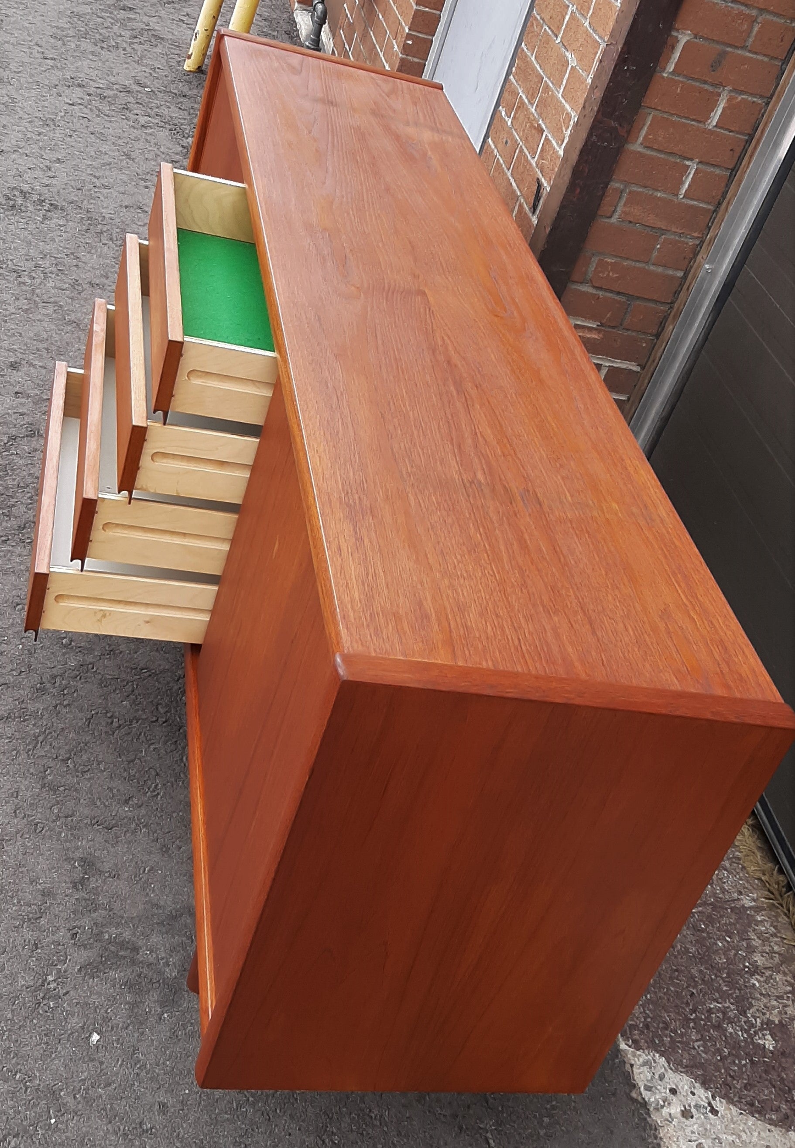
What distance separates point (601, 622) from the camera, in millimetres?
2101

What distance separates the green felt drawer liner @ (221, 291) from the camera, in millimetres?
2752

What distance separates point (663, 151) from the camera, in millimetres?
3349

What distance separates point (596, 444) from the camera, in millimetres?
2380

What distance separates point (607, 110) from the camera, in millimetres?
3256

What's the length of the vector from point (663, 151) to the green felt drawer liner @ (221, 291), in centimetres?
110.1

